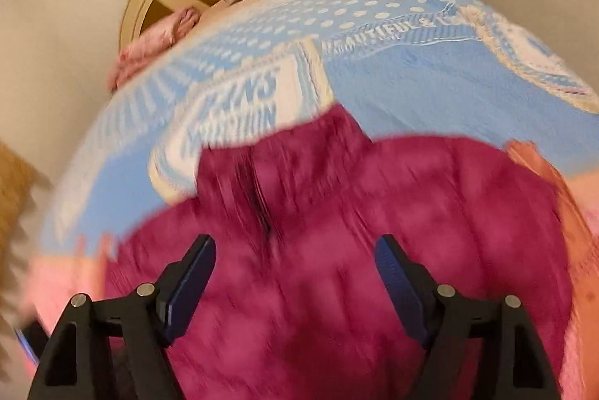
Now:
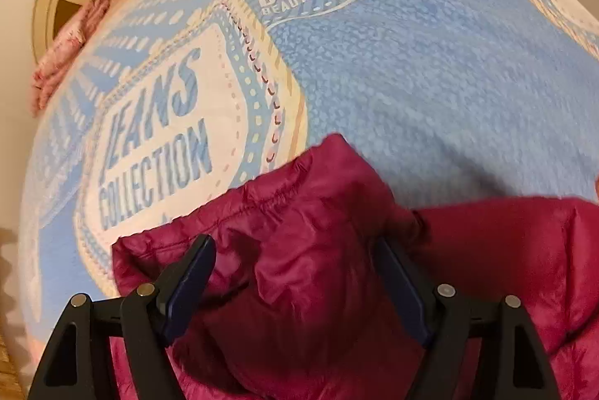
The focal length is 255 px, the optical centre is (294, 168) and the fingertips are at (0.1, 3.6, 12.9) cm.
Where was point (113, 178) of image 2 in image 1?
[200, 128]
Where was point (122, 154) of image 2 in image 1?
[212, 116]
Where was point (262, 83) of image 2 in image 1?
[314, 90]
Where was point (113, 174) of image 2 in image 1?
[201, 126]
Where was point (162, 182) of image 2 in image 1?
[240, 132]
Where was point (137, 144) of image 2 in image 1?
[226, 111]
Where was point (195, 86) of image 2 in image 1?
[275, 86]
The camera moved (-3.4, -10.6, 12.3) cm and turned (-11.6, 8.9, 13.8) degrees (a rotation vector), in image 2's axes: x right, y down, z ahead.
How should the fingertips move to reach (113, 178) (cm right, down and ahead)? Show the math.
Match in image 1: (200, 128)
Lens distortion: significant, but it mostly cancels in the depth
Corrected for the turn = (200, 128) rotated by (11.6, -8.9, -13.8) degrees = (132, 100)
Shift in y = 100 - 178 = -78 px
Pixels from centre = 100 - 168 = -68 px
Depth = (focal length * move down - pixels from centre * move ahead) / shift = (255 * (-10.6) - (-68) * 12.3) / (-78) = (-2703 - (-836.4)) / (-78) = -1866.6 / (-78) = 23.9 cm
Right of the camera ≈ -20.8 cm
Down from the camera ≈ 1.1 cm
Offset = (right, down, depth) - fingertips = (-20.8, 1.1, 23.9) - (0.1, 3.6, 12.9) = (-20.9, -2.5, 11.0) cm
Between the fingers? no
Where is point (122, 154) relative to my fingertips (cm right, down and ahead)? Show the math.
Match in image 1: (212, 116)
Lens distortion: significant, but it mostly cancels in the depth
Corrected for the turn = (212, 116) rotated by (11.6, -8.9, -13.8) degrees = (141, 83)
Shift in y = 83 - 154 = -71 px
Pixels from centre = 83 - 168 = -85 px
Depth = (focal length * move down - pixels from centre * move ahead) / shift = (255 * (-10.6) - (-85) * 12.3) / (-71) = (-2703 - (-1045.5)) / (-71) = -1657.5 / (-71) = 23.3 cm
Right of the camera ≈ -18.8 cm
Down from the camera ≈ -1.5 cm
Offset = (right, down, depth) - fingertips = (-18.8, -1.5, 23.3) - (0.1, 3.6, 12.9) = (-18.9, -5.1, 10.4) cm
Between the fingers? no
